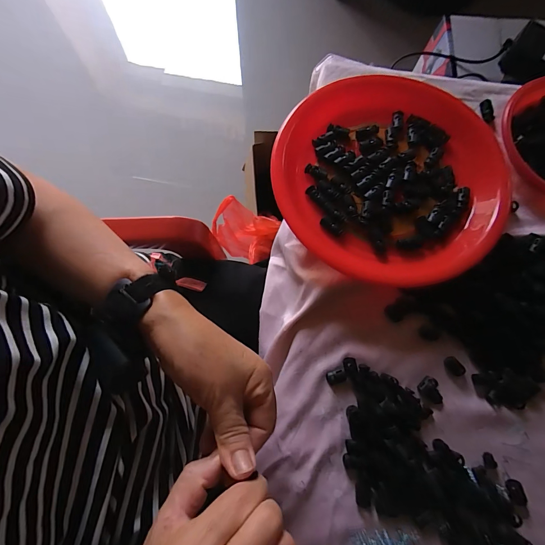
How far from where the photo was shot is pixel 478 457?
12.66 inches

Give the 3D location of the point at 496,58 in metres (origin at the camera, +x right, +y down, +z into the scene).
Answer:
(0.413, -0.394, 0.580)

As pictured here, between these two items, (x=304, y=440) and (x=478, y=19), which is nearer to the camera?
(x=304, y=440)

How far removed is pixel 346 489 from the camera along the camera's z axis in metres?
0.315

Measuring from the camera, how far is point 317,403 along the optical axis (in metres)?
0.331

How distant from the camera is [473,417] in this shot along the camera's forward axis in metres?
0.331

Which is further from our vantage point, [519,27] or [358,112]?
[519,27]

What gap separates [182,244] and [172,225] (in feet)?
0.088

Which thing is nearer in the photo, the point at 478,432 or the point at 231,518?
the point at 231,518

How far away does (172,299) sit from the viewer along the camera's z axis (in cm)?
25.7

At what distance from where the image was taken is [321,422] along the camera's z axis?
32.7cm

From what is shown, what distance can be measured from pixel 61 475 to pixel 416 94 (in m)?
0.520

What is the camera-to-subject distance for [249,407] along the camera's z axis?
0.248 metres

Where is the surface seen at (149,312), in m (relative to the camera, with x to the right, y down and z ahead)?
(-0.096, 0.031, 0.246)

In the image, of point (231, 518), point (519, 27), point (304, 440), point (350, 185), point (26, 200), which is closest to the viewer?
point (231, 518)

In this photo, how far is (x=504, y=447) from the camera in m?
0.326

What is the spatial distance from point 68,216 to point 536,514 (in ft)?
1.725

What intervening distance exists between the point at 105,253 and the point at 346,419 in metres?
0.284

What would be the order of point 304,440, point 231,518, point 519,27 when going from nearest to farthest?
point 231,518 → point 304,440 → point 519,27

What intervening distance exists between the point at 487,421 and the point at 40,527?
1.332 ft

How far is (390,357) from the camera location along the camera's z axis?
1.122 feet

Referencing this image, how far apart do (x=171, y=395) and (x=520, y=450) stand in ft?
1.207

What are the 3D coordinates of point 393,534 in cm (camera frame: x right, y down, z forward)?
(11.7, 25.3, 30.5)
